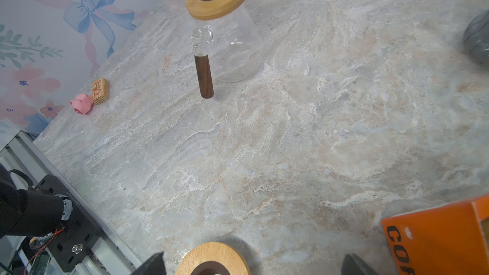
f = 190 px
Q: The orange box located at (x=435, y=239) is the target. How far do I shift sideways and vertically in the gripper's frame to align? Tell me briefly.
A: Shift 14.1 cm to the right and 3.0 cm down.
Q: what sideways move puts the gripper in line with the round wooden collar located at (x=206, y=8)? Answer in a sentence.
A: I need to move sideways to line up with the round wooden collar located at (x=206, y=8), and the move is 6.2 cm to the left.
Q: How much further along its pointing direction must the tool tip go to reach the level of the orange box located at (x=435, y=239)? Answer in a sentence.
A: The fingertips would draw level with the orange box located at (x=435, y=239) after a forward move of 3.9 cm.
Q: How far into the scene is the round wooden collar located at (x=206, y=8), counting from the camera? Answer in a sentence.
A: As far as I can tell, the round wooden collar located at (x=206, y=8) is 25.8 cm from the camera.
